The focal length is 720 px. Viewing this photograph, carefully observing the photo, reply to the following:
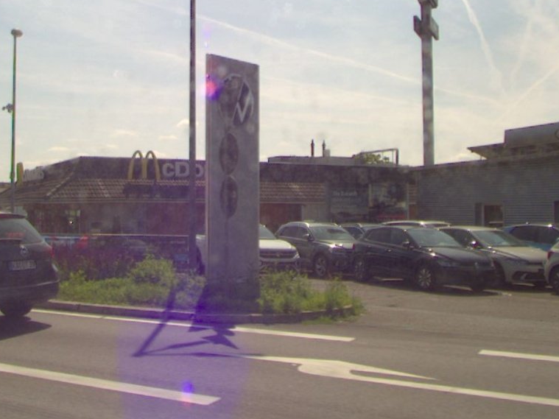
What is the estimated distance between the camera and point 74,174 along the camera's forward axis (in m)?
28.9

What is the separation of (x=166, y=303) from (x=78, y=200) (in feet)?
60.7

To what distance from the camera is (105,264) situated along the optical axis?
12.9m

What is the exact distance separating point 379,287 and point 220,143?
7.54 m

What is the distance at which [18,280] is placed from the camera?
26.8 feet

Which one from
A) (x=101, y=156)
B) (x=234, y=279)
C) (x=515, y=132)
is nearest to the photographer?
(x=234, y=279)

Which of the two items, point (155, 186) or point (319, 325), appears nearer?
point (319, 325)

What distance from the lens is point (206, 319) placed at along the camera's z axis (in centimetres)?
963

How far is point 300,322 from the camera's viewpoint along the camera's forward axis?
1007 centimetres

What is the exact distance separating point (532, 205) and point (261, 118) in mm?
13484

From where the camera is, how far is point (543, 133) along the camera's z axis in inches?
942

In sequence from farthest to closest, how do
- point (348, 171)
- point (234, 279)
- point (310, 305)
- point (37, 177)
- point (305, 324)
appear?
point (348, 171) → point (37, 177) → point (234, 279) → point (310, 305) → point (305, 324)

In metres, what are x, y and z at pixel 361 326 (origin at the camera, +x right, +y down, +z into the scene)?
(1.07, 1.52, 10.04)

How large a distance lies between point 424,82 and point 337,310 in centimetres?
2339

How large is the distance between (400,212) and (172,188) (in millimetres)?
9390

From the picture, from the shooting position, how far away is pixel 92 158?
29.9m

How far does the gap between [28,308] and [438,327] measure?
18.9 ft

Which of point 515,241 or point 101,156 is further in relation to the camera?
point 101,156

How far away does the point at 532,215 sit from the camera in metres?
23.8

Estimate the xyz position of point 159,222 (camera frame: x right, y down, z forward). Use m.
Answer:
(-5.36, 0.53, 31.70)

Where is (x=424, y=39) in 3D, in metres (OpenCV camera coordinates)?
(6.27, -7.21, 32.60)

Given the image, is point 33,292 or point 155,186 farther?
point 155,186

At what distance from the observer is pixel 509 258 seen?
1843 cm
